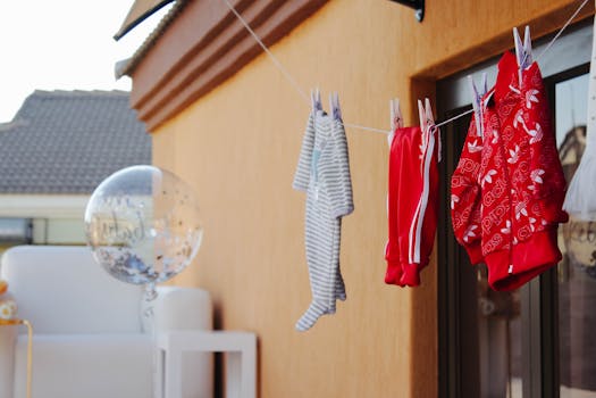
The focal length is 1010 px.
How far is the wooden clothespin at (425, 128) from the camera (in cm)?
318.2
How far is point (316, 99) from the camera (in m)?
3.883
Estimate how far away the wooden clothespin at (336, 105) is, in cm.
371.5
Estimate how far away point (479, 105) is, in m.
2.941
